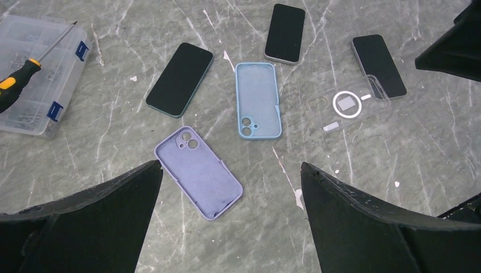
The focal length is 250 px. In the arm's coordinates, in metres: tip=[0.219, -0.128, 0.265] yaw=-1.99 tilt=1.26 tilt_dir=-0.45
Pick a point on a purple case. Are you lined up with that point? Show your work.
Purple case: pixel (211, 187)
Spot straight below the gripper: (222, 207)
Offset right in the image ≈ -0.018 m
Offset up in the image ≈ 0.031 m
Image right, in the arm's axes = (cos(yaw), sin(yaw)) = (cos(-1.99), sin(-1.99)) = (-0.407, -0.913)
Image up, in the arm's axes = (-sin(yaw), cos(yaw)) = (0.913, -0.407)
Move = offset right · image right + offset up · image up = -0.018 · (-0.407, -0.913) + 0.031 · (0.913, -0.407) = (0.036, 0.004) m
Goal = tip + move = (0.219, -0.128) + (0.036, 0.004) = (0.255, -0.124) m
Length of the move = √(0.036² + 0.004²) = 0.036 m
Lined up (within 0.02 m)? 0.036 ≥ 0.02, so no
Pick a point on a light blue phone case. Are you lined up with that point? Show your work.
Light blue phone case: pixel (259, 126)
Spot straight below the gripper: (222, 207)
Offset right in the image ≈ 0.062 m
Offset up in the image ≈ 0.139 m
Image right, in the arm's axes = (cos(yaw), sin(yaw)) = (cos(-1.99), sin(-1.99)) = (-0.407, -0.913)
Image up, in the arm's axes = (-sin(yaw), cos(yaw)) = (0.913, -0.407)
Move = offset right · image right + offset up · image up = 0.062 · (-0.407, -0.913) + 0.139 · (0.913, -0.407) = (0.102, -0.113) m
Goal = tip + move = (0.219, -0.128) + (0.102, -0.113) = (0.321, -0.241) m
Length of the move = √(0.102² + (-0.113)²) = 0.152 m
Lined up (within 0.02 m)? 0.152 ≥ 0.02, so no
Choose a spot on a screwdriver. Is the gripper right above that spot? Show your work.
Screwdriver: pixel (14, 83)
Spot straight below the gripper: (222, 207)
Offset right in the image ≈ -0.316 m
Offset up in the image ≈ 0.164 m
Image right, in the arm's axes = (cos(yaw), sin(yaw)) = (cos(-1.99), sin(-1.99)) = (-0.407, -0.913)
Image up, in the arm's axes = (-sin(yaw), cos(yaw)) = (0.913, -0.407)
Move = offset right · image right + offset up · image up = -0.316 · (-0.407, -0.913) + 0.164 · (0.913, -0.407) = (0.278, 0.222) m
Goal = tip + move = (0.219, -0.128) + (0.278, 0.222) = (0.497, 0.094) m
Length of the move = √(0.278² + 0.222²) = 0.356 m
Lined up (within 0.02 m)? 0.356 ≥ 0.02, so no
